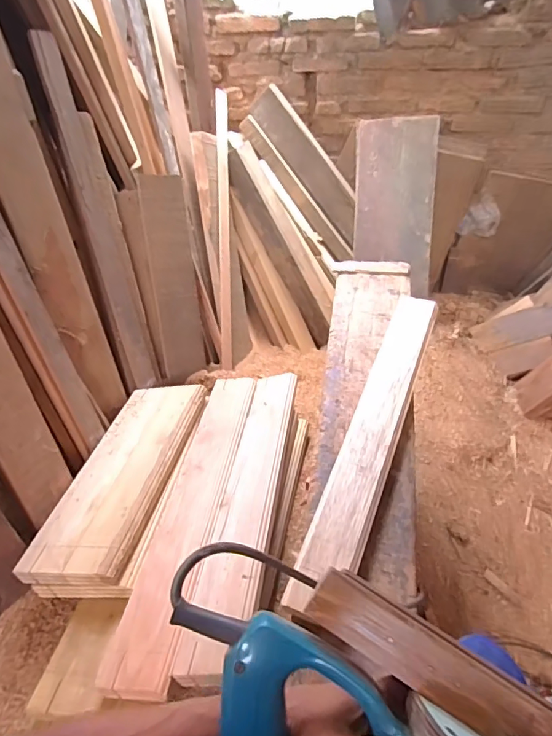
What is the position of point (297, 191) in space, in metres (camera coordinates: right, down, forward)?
(0.076, -0.636, 1.688)

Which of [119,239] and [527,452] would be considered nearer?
[119,239]

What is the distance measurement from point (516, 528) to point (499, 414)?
1.238ft

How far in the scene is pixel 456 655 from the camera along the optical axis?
12.32 inches

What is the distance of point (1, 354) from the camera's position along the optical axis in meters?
0.829

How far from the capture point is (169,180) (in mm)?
1152

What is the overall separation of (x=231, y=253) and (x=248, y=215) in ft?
0.500

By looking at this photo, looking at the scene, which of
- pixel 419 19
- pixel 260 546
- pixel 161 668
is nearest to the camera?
pixel 161 668

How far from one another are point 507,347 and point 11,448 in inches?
60.39

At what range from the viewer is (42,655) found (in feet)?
2.656

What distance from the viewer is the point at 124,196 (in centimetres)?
114.1

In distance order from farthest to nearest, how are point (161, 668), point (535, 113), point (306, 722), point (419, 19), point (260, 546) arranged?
point (535, 113)
point (419, 19)
point (260, 546)
point (161, 668)
point (306, 722)

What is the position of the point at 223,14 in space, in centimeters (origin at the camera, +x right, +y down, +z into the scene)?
(-15.7, -105.5, 139.9)

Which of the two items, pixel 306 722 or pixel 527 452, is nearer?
pixel 306 722

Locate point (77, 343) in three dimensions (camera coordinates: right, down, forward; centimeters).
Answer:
(-43.8, -5.5, 103.6)

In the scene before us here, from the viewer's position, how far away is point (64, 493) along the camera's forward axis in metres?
0.939

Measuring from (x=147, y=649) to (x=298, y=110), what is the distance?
1.598 m

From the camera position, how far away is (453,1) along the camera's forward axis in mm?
1290

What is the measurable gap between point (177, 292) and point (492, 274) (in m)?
1.348

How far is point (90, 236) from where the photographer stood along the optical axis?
1.067m

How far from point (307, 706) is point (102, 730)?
0.156 meters

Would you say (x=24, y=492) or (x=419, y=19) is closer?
(x=24, y=492)

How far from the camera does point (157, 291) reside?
1216 millimetres
